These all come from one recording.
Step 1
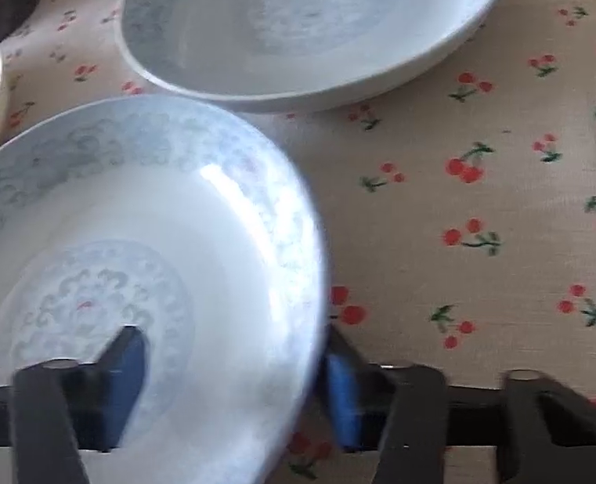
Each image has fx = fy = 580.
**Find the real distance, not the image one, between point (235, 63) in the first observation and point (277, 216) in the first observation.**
About 0.117 metres apart.

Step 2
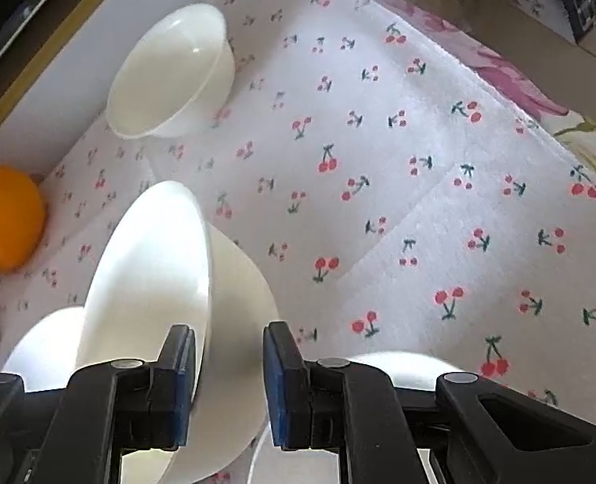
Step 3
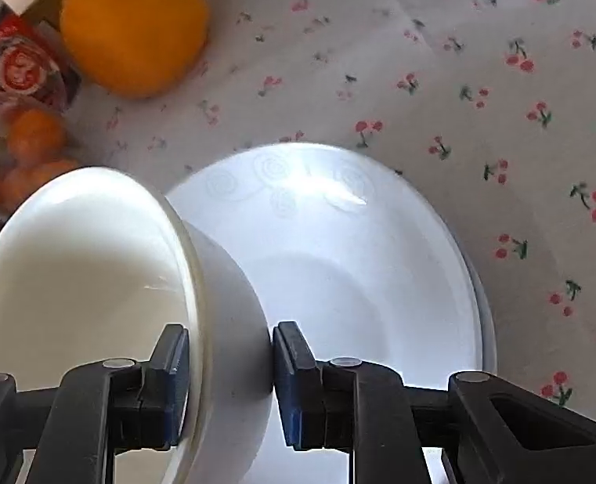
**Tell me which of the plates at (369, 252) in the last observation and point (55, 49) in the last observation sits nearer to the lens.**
The plates at (369, 252) in the last observation.

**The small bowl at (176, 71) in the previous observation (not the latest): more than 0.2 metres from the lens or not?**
Yep.

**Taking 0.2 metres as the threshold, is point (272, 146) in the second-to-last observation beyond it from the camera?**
Yep.

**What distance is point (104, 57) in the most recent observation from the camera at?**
0.329 metres from the camera.

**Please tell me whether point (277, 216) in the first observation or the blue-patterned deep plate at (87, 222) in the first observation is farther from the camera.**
I think the blue-patterned deep plate at (87, 222) in the first observation.

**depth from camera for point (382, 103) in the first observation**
Somewhere near 0.211 metres.

